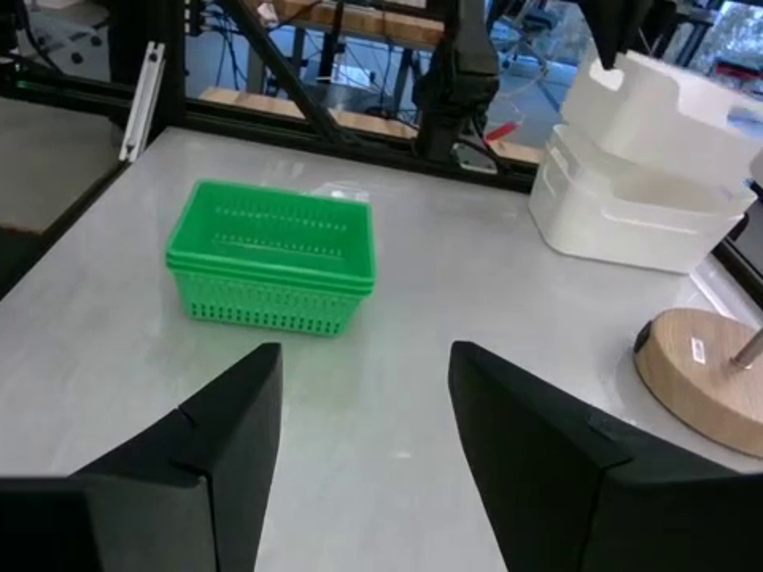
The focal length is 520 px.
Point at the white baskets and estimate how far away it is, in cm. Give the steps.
Position in the image: (639, 173)
Opposite edges: (552, 133), (746, 210)
Size in the image = sqrt((746 - 552)^2 + (210 - 133)^2) = 209 px
True size ≈ 21.4 cm
Distance = focal length * true size / size in the image = 520 * 21.4 / 209 = 53.2 cm
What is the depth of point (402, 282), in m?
0.495
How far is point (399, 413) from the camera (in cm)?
36.6
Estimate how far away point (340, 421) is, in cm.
35.3
